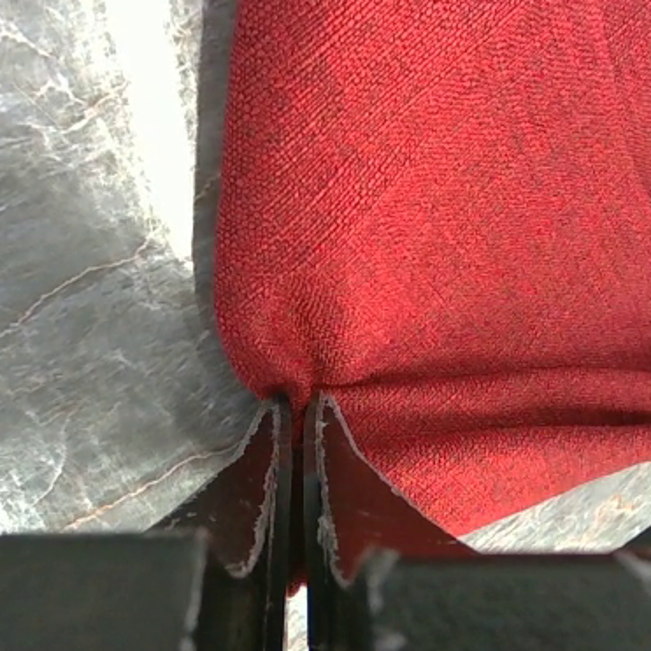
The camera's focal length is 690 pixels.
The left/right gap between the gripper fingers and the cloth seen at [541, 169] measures 5.5 centimetres to the right.
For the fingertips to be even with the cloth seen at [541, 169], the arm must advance 4.7 centimetres.
